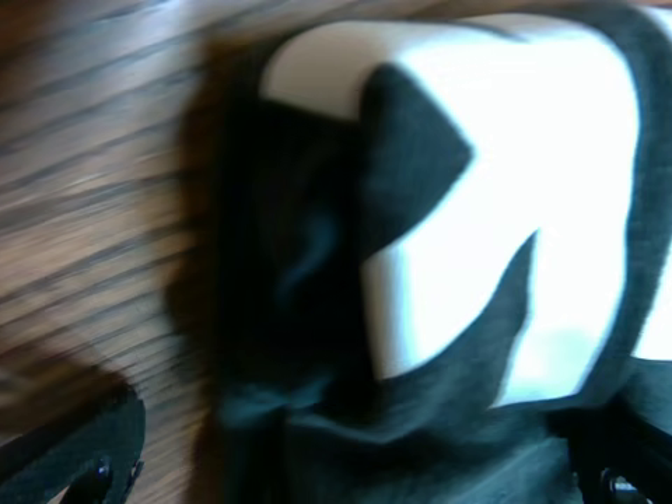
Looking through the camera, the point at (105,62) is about 6.5 cm away.
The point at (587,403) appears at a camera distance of 8.5 cm.
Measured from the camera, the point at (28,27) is 5.9 cm away.
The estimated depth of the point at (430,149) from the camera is 6.0 cm.
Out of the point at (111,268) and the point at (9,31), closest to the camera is the point at (9,31).
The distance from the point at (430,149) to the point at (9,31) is 5.5 cm.
